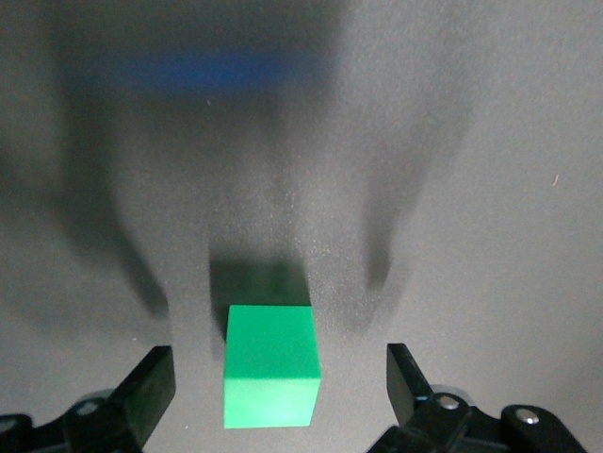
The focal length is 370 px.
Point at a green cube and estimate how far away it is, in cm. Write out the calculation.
Location: (273, 365)
Edges: (272, 306), (272, 426)
Span in pixels = 426 - 306 = 120 px
Real span ~ 4.7 cm
Depth = focal length * real span / span in pixels = 370 * 4.7 / 120 = 14.5 cm
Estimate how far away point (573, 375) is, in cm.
20.9
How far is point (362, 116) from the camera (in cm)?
10.6
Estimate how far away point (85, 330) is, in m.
0.15
